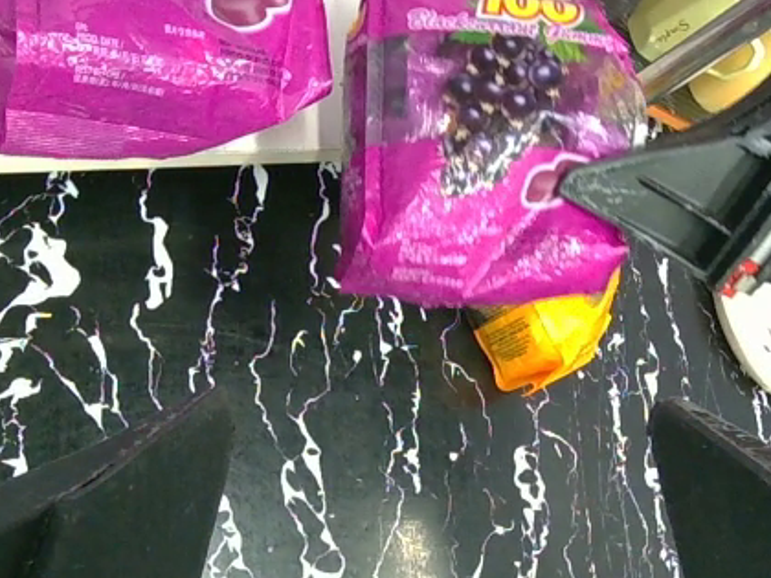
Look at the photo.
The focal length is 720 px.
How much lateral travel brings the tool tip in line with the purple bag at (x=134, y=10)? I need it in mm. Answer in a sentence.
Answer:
Relative to the jaws, the side-to-side position of the purple bag at (x=134, y=10) is 120 millimetres to the left.
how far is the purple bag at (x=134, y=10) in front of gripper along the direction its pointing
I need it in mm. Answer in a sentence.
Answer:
Projected onto the approach axis, the distance from the fingertips to the purple bag at (x=134, y=10) comes to 179 millimetres.
